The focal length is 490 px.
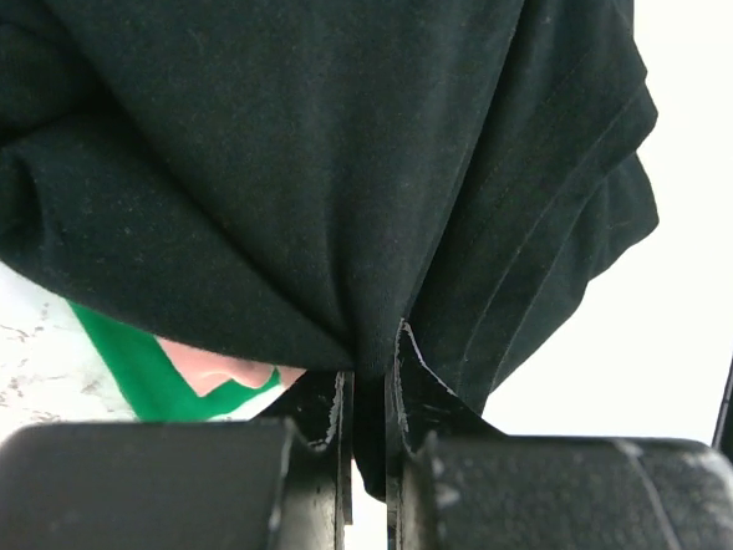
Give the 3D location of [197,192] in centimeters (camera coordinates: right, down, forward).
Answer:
(-4.2, -2.0, 12.1)

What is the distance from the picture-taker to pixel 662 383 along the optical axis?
356mm

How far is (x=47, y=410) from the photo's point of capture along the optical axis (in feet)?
0.687

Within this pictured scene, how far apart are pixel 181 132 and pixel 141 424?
10.1 cm

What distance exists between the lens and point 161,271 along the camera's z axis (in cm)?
11.8

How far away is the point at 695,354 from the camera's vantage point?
36.9cm

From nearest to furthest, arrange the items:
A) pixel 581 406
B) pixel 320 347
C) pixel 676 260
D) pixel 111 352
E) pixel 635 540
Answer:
pixel 635 540
pixel 320 347
pixel 111 352
pixel 581 406
pixel 676 260

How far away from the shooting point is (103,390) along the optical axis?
0.217m

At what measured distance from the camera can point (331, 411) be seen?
8.3 cm

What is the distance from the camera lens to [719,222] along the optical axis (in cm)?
37.6

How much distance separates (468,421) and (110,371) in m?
0.183

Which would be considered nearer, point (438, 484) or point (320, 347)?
point (438, 484)

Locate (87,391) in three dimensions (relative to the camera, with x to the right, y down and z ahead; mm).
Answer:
(-122, 51, 215)

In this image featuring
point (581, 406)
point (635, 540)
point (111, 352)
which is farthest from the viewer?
point (581, 406)

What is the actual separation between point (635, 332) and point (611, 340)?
24mm

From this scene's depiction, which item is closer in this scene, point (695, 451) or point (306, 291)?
point (695, 451)

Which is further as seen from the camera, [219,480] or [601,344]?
[601,344]

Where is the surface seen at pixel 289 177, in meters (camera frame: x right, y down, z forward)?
(-0.020, -0.025, 0.124)

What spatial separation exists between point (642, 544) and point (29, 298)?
0.236 metres

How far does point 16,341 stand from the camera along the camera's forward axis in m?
0.205

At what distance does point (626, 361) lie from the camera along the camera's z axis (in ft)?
1.117

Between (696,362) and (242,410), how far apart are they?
34.3cm

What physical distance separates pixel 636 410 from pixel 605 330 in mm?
69
